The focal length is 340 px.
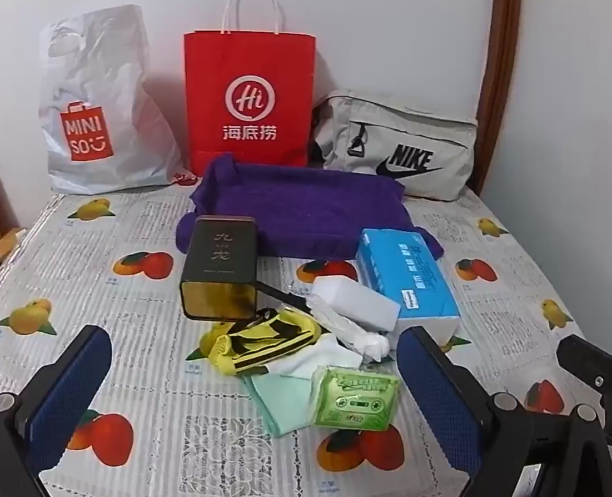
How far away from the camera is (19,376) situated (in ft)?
0.803

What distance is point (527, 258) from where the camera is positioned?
554 millimetres

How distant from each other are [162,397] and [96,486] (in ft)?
0.364

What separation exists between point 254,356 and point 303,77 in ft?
1.542

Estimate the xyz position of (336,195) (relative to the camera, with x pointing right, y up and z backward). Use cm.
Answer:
(5.5, 9.3, -60.9)

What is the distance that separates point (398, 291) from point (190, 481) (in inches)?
10.91

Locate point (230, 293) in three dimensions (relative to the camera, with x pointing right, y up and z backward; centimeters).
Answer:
(-7.6, -4.7, -34.3)

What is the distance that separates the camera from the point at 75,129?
0.427m

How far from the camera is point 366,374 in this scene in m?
0.282

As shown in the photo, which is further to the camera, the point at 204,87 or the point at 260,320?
the point at 204,87

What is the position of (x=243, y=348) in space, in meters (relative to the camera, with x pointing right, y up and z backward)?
(-0.056, -0.093, -0.305)

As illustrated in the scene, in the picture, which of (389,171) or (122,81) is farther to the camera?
(389,171)

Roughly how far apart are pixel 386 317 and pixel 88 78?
0.512m

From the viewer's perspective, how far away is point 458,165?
2.119 ft

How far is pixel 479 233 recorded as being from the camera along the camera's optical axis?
59.7 cm

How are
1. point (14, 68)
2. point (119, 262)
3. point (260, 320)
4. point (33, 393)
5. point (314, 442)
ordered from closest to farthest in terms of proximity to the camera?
point (33, 393) → point (314, 442) → point (260, 320) → point (119, 262) → point (14, 68)

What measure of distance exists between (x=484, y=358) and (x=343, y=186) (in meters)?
0.391

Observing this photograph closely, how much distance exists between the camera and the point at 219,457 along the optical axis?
247mm

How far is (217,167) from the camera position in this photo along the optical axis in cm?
58.3

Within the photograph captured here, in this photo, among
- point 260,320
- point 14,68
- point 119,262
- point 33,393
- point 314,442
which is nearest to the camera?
point 33,393

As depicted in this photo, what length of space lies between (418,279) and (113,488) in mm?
372

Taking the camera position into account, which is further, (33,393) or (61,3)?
(61,3)

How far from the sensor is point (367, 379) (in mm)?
279
